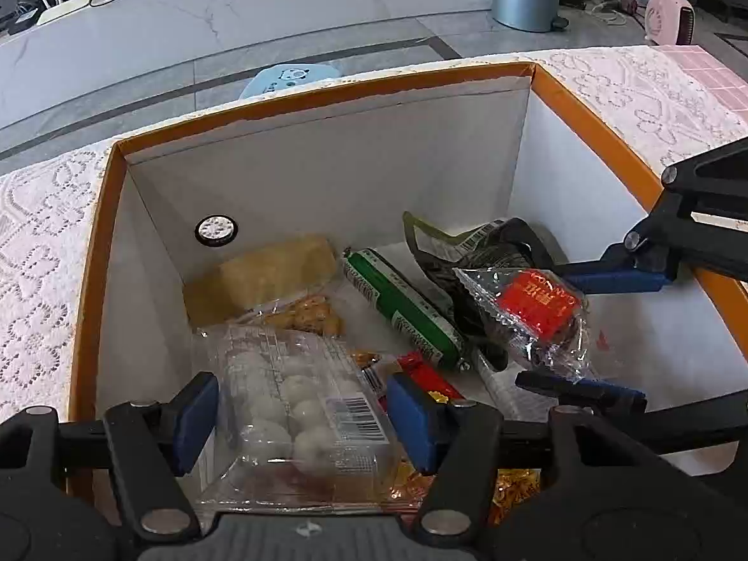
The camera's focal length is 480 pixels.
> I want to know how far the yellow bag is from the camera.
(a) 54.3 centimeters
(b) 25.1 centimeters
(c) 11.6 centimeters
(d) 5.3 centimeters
b
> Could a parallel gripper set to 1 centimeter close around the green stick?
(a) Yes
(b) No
b
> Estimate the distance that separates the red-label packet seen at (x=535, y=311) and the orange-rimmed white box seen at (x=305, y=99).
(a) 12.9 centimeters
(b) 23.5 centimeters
a
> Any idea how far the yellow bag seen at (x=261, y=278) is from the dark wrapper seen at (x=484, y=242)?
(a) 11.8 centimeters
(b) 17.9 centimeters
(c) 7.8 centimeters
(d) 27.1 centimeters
a
